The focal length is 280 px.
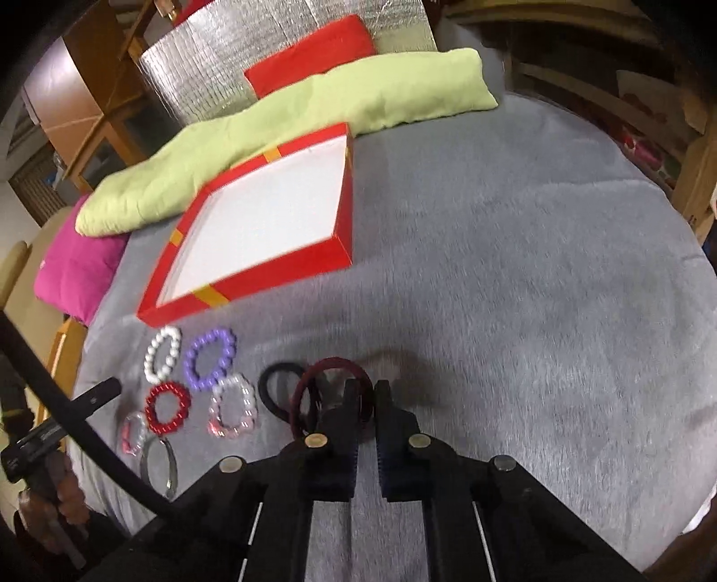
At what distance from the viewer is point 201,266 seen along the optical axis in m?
0.278

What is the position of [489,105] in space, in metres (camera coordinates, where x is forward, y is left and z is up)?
(0.301, -0.195, 0.325)

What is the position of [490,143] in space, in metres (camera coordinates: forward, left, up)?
(0.252, -0.150, 0.203)

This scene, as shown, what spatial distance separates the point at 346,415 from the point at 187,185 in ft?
1.559

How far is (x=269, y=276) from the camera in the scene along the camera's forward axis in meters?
0.204

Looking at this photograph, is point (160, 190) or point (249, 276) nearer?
point (249, 276)

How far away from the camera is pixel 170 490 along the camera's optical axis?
0.480ft

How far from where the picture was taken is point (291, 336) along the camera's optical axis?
0.605 ft

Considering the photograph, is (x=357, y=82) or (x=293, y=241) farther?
(x=357, y=82)

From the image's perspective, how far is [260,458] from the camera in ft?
0.475

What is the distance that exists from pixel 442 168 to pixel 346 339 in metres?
0.203

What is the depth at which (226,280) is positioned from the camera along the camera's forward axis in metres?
0.202

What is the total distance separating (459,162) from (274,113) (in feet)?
1.062

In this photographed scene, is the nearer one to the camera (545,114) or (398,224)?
(398,224)

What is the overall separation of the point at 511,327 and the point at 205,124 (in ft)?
2.760

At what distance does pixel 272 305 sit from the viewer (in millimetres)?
207

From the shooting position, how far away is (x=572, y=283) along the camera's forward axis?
14.0 centimetres

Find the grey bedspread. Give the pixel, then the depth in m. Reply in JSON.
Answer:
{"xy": [516, 291], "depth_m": 0.151}
